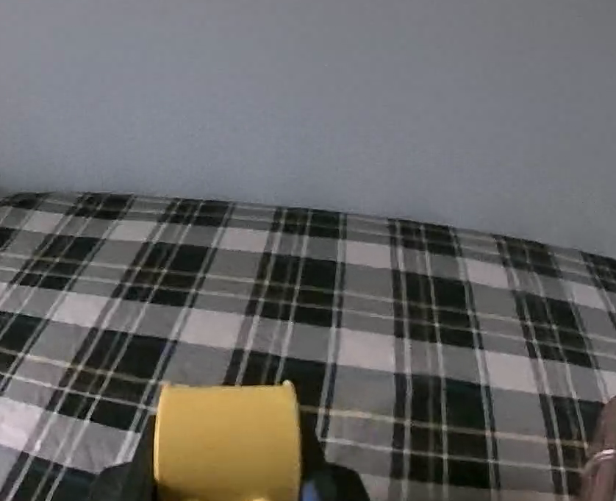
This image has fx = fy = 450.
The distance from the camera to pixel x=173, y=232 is 258 millimetres.
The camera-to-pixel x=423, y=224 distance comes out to 280 millimetres.
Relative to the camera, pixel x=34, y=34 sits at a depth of 232 millimetres.
